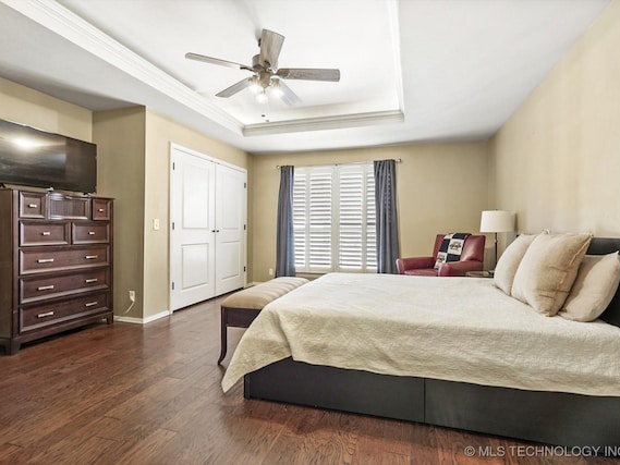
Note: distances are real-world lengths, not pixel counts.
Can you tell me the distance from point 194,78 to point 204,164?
143cm

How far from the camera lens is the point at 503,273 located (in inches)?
94.2

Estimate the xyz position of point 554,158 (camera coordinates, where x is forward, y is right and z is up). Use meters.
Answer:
(2.72, 2.01, 0.61)

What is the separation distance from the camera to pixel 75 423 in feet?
5.85

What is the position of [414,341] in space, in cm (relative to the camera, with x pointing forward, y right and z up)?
(167, 53, -55)

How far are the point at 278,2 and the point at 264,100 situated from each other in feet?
2.37

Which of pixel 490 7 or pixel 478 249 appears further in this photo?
pixel 478 249

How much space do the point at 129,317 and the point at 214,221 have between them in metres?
1.74

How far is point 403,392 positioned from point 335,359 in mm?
391

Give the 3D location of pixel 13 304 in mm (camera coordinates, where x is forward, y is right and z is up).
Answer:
(2777, -2443, -594)

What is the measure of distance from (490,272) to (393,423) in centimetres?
243

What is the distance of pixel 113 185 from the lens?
3841 mm

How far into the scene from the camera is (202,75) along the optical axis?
343cm

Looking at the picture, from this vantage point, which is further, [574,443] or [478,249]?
[478,249]

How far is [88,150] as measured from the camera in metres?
3.64

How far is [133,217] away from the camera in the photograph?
377cm

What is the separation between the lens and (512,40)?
2.34 metres

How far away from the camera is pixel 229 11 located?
2412mm

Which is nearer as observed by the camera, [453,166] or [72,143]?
[72,143]

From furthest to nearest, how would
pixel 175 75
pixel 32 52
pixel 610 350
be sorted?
pixel 175 75, pixel 32 52, pixel 610 350

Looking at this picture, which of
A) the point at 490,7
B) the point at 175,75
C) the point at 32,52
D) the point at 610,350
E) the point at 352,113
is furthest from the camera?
the point at 352,113

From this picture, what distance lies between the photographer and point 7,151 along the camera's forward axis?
2.90 metres

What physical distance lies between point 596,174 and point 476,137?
2928 millimetres
